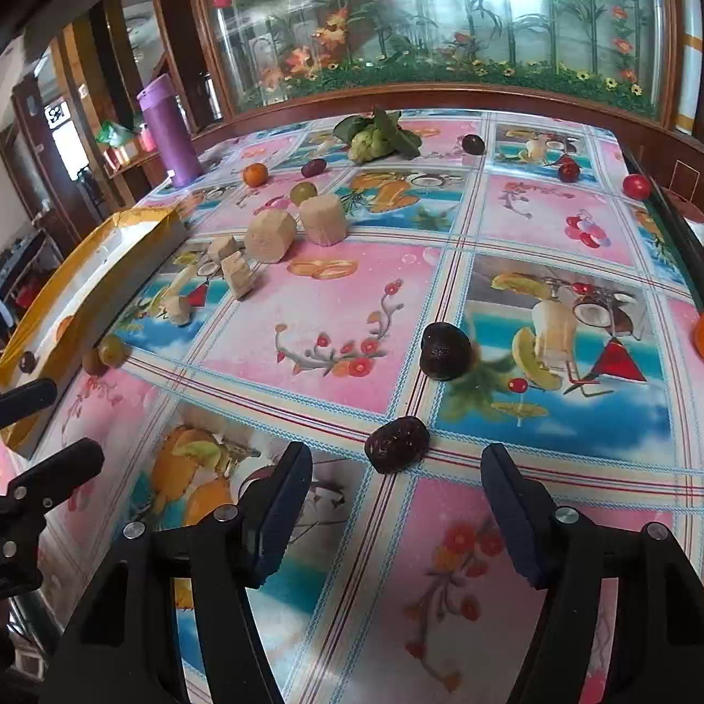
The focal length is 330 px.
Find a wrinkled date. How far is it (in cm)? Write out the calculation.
Position in the image: (396, 443)
Edges: (371, 462), (425, 426)
Span in the image = sqrt((425 - 371)**2 + (462 - 426)**2) = 65 px
True span ~ 2.5 cm
Depth = focal length * true span / span in the image = 330 * 2.5 / 65 = 12.7 cm
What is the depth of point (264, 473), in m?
0.137
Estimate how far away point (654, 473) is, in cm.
11.1
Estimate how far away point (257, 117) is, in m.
1.047
